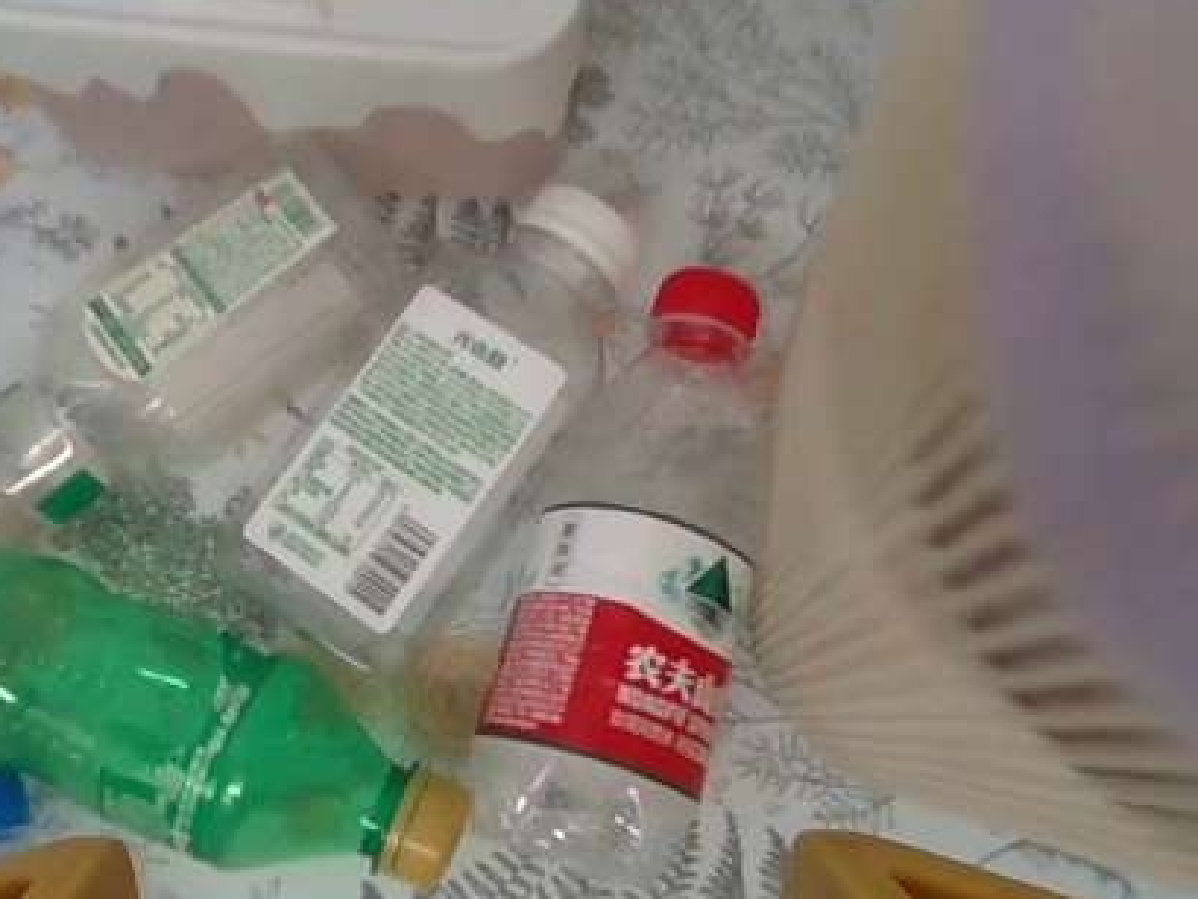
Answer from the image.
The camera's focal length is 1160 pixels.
Seen from the camera, is the motion right or left when the hand shifts sideways from where the green bottle at pixel (212,748) is to where the red-capped bottle at pixel (590,754) is? Answer: right
If the red-capped bottle at pixel (590,754) were nudged slightly leftward in the image, would it get farther sideways from the green bottle at pixel (212,748)? Answer: no
